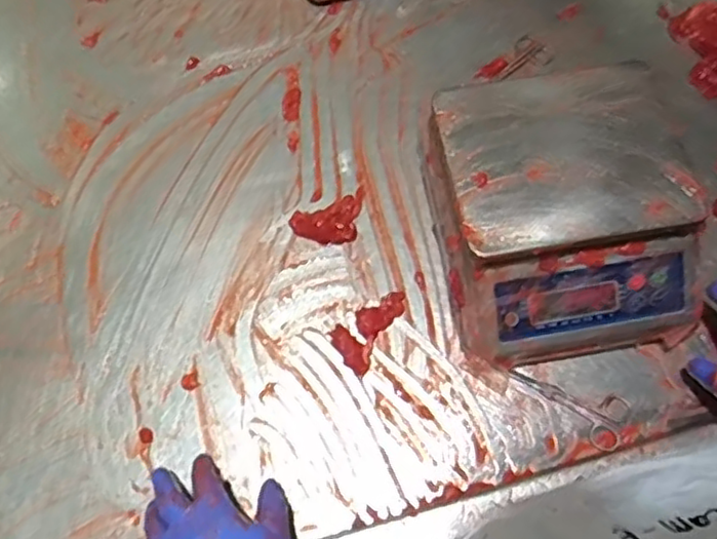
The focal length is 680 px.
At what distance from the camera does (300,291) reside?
73.3cm

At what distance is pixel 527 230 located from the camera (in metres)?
0.608

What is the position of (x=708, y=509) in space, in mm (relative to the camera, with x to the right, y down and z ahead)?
(142, 97, 274)

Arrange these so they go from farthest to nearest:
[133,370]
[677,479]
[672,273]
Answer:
[133,370] > [672,273] > [677,479]

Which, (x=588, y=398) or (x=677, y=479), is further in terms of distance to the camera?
(x=588, y=398)

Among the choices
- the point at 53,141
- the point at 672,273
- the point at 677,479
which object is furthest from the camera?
the point at 53,141

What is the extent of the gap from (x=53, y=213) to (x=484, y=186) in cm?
48.6

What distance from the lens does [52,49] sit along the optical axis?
86.2cm

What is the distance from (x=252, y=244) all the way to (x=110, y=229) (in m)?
0.162

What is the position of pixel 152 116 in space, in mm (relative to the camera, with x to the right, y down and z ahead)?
(-249, -186, 823)

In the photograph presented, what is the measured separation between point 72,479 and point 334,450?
25.4 cm

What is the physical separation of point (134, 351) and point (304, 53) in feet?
1.359

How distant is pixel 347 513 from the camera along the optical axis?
0.645 meters

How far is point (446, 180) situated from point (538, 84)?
13.4cm

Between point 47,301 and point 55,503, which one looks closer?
point 55,503

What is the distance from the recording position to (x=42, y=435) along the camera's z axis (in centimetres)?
68.9

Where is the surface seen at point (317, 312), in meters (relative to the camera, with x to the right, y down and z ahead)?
(-0.043, 0.045, 0.722)

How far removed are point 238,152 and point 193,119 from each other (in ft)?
0.244

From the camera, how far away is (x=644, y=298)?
64.4 cm

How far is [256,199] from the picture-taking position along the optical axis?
78.1cm

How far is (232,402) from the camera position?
27.18 inches

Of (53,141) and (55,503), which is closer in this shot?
(55,503)

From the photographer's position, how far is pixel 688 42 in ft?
2.632
